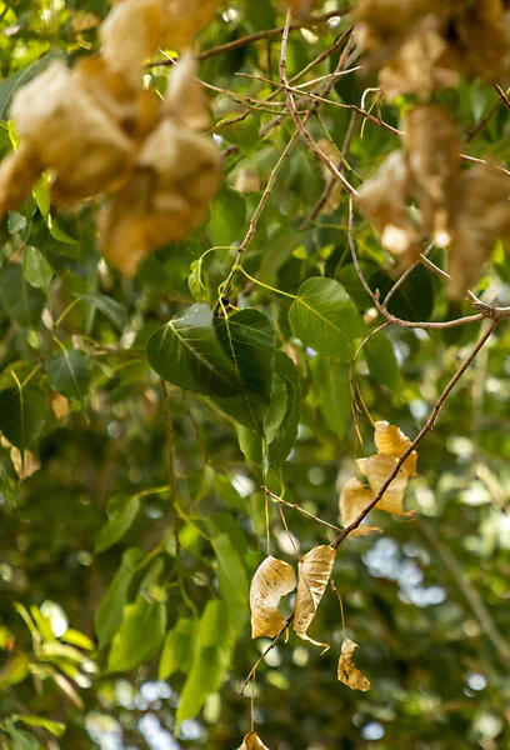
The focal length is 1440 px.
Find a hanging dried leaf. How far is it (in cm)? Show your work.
Location: (160, 196)
Endpoints: (111, 264), (203, 135)
Size in pixels = √((203 − 111)² + (264 − 135)²) = 158 px
Physical size ≈ 5.4 cm
Distance from the camera = focal length × physical size / size in pixels = 1440 × 5.4 / 158 = 49.2 cm
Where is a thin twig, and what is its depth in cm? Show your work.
Location: (419, 435)
Endpoints: (336, 548), (496, 320)
Size in pixels = √((496 − 336)² + (548 − 320)²) = 279 px
Physical size ≈ 15.7 cm
Distance from the camera = focal length × physical size / size in pixels = 1440 × 15.7 / 279 = 81.0 cm
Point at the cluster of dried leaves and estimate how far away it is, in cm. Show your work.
Location: (378, 478)
Endpoints: (351, 535), (401, 431)
Size in pixels = √((401 − 351)² + (535 − 431)²) = 115 px
Physical size ≈ 7.2 cm
Distance from the camera = focal length × physical size / size in pixels = 1440 × 7.2 / 115 = 90.2 cm
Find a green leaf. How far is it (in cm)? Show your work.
Location: (206, 660)
Endpoints: (178, 725), (224, 601)
Size in pixels = √((224 − 178)² + (725 − 601)²) = 132 px
Physical size ≈ 10.5 cm
Distance from the camera = focal length × physical size / size in pixels = 1440 × 10.5 / 132 = 114.5 cm
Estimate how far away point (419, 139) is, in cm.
50.9
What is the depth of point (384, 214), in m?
0.520
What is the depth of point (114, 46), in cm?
51.2
